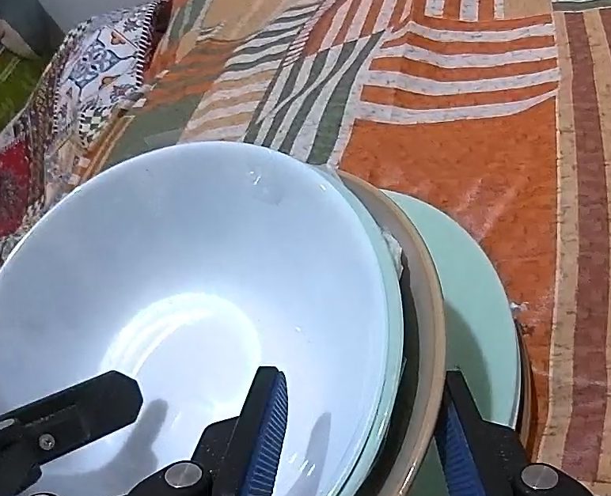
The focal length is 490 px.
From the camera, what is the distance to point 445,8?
0.30 m

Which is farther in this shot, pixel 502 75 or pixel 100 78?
pixel 100 78

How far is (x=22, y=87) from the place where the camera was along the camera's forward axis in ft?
4.57

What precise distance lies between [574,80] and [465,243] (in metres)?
0.13

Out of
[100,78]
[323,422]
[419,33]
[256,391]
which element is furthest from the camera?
[100,78]

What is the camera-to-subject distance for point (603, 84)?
202 mm

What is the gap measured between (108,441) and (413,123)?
21.5 cm

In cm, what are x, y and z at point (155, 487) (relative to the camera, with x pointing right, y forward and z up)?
(-2.7, 7.4, -4.1)

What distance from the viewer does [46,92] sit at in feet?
2.76

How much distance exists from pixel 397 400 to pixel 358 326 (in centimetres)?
2.7

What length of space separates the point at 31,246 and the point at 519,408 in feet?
0.57

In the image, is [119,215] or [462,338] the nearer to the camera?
[462,338]

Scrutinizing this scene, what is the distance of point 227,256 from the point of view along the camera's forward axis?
6.75 inches

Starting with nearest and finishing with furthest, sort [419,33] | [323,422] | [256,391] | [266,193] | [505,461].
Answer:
[505,461] < [256,391] < [323,422] < [266,193] < [419,33]

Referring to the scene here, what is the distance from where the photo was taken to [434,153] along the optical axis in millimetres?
237

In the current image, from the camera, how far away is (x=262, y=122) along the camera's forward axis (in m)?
0.33

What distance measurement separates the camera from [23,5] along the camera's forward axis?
1.31 metres

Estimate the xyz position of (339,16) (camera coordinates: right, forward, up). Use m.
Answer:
(0.025, 0.372, 0.191)

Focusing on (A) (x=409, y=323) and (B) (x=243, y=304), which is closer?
(A) (x=409, y=323)

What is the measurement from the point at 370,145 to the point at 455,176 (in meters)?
0.06

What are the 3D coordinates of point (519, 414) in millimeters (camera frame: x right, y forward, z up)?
(63, 129, -49)

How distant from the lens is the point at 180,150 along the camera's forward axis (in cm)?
16.2

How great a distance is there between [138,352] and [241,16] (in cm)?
48.0
